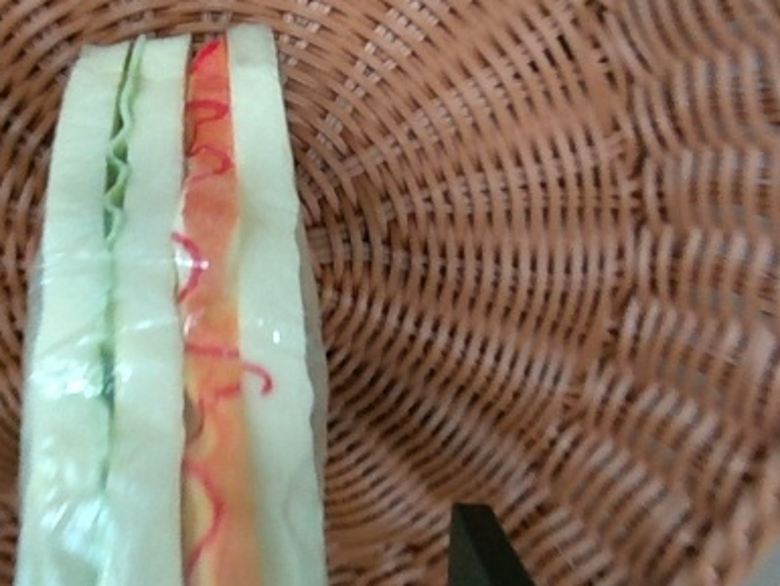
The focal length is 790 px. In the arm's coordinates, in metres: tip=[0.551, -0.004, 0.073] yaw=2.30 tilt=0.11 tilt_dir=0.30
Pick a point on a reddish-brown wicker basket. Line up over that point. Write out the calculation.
Reddish-brown wicker basket: pixel (582, 9)
Spot straight below the gripper: (224, 515)
Gap right in the image ~ 0.085 m
Gap up in the image ~ 0.103 m
Image right, in the arm's axes = (cos(yaw), sin(yaw)) = (cos(2.30), sin(2.30)) = (-0.666, 0.746)
Image up, in the arm's axes = (-sin(yaw), cos(yaw)) = (-0.746, -0.666)
Move = gap right * image right + gap up * image up = 0.085 * (-0.666, 0.746) + 0.103 * (-0.746, -0.666) = (-0.133, -0.005) m
Goal = tip + move = (0.551, -0.004) + (-0.133, -0.005) = (0.418, -0.009) m
Length of the move = sqrt((-0.133)**2 + (-0.005)**2) = 0.133 m
Lined up already (within 0.02 m)? 0.133 >= 0.02, so no
